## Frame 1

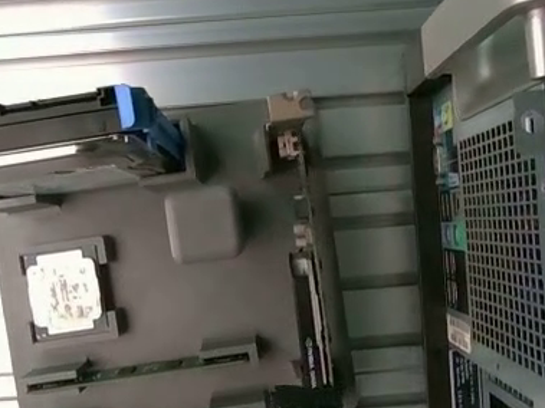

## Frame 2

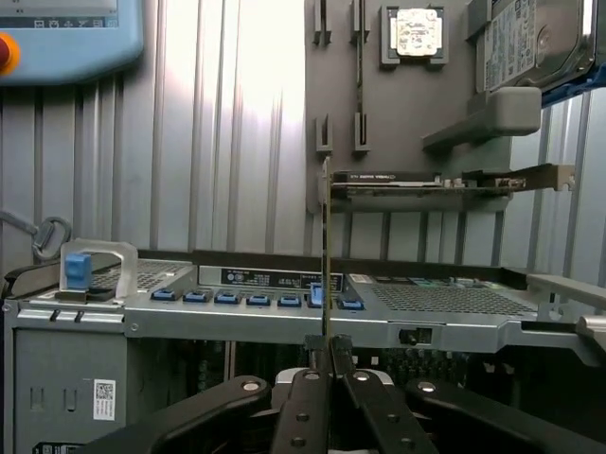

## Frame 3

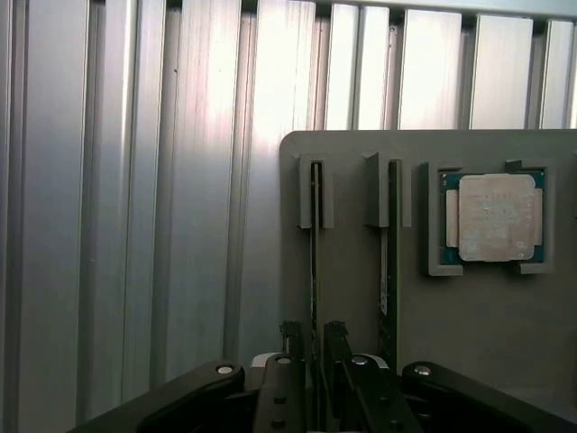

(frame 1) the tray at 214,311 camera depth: 35.9 cm
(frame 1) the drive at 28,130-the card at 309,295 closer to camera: the drive
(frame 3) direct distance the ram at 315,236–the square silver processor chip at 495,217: 9.1 cm
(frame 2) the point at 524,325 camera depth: 24.0 cm
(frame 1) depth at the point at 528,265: 24.1 cm
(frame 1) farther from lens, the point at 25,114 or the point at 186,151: the point at 186,151
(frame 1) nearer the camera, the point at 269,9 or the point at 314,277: the point at 314,277
